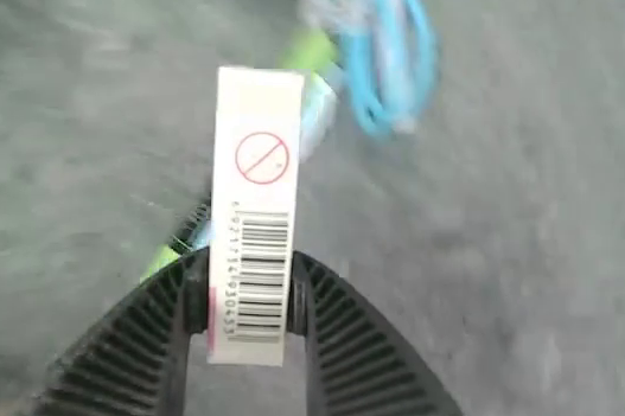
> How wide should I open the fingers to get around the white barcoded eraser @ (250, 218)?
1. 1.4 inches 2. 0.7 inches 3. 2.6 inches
2
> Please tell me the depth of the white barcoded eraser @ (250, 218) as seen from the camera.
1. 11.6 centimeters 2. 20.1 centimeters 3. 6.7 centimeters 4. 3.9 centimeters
1
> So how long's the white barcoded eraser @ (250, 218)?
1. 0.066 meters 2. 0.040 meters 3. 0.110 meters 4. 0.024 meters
1
